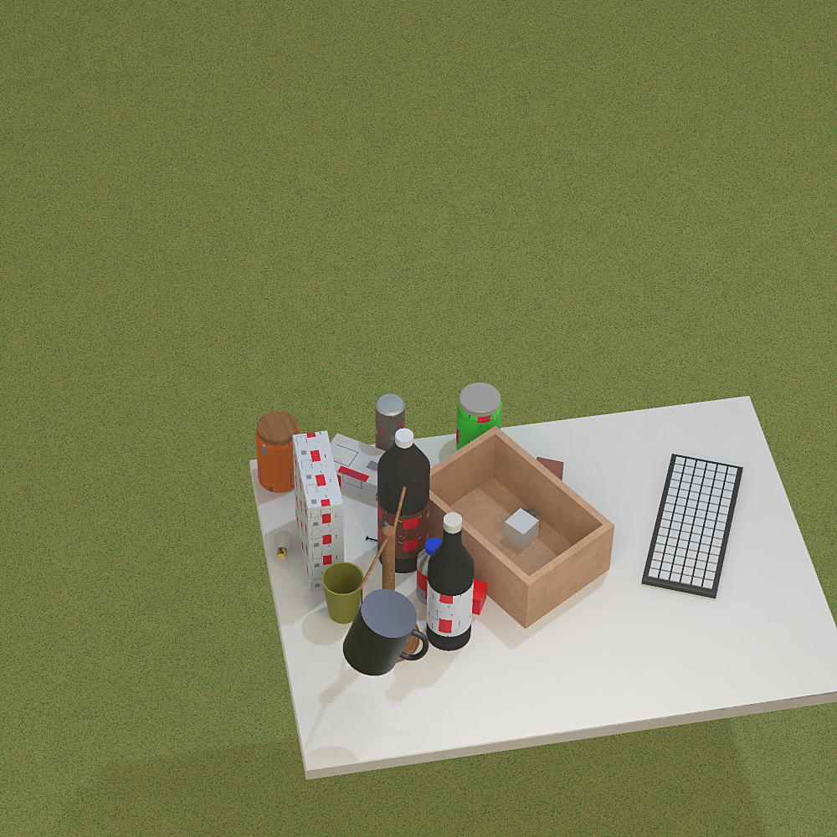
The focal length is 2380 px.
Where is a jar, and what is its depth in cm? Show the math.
Location: (276, 451)
Opposite edges: (257, 451), (292, 451)
Size in pixels = 292 - 257 = 35 px
True size: about 6.3 cm
Depth = focal length * true size / size in pixels = 2380 * 6.3 / 35 = 428.4 cm
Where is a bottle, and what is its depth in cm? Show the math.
Location: (449, 589)
Opposite edges: (428, 580), (473, 582)
Size in pixels = sqrt((473 - 428)^2 + (582 - 580)^2) = 45 px
True size: about 7.4 cm
Depth = focal length * true size / size in pixels = 2380 * 7.4 / 45 = 391.4 cm
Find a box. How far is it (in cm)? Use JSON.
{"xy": [317, 505], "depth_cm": 393.0}
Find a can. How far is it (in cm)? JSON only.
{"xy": [388, 419], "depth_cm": 420.0}
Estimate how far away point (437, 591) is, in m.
3.90
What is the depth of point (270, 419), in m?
4.17
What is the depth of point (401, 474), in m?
3.94
